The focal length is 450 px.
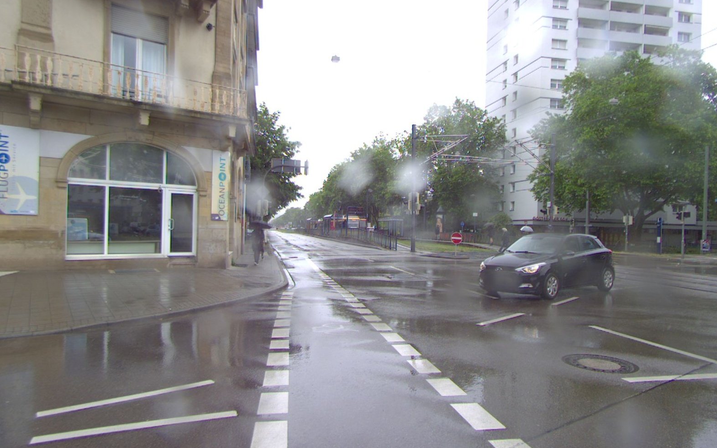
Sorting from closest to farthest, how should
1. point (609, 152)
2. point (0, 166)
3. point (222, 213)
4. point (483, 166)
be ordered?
1. point (0, 166)
2. point (222, 213)
3. point (609, 152)
4. point (483, 166)

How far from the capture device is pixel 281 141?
4441 centimetres

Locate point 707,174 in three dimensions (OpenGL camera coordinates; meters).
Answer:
(31.78, 4.32, -42.52)

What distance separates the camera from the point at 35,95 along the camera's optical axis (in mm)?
11035

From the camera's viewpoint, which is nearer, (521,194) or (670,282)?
(670,282)

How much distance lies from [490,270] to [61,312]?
11.6 m

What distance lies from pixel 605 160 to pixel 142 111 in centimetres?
4575

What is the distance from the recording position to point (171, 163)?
13937mm

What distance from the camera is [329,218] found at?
6427 centimetres

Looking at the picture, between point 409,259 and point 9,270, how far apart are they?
59.0ft

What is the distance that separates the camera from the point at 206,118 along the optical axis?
13918 millimetres

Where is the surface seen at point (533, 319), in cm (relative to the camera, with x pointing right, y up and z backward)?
(397, -209, -1039)

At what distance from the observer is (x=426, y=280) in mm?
24383

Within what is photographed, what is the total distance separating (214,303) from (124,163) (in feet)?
22.3

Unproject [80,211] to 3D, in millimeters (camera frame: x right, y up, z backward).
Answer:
(-7967, 338, -12518)

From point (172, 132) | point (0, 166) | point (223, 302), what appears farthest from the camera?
point (172, 132)

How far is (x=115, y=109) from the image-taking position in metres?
12.8

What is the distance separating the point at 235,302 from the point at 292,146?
124 feet

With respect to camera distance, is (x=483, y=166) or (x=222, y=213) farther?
(x=483, y=166)

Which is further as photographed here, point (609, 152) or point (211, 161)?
point (609, 152)

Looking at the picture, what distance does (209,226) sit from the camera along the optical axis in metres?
14.5

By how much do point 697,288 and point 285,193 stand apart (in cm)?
3704

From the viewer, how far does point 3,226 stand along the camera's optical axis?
11.3 m
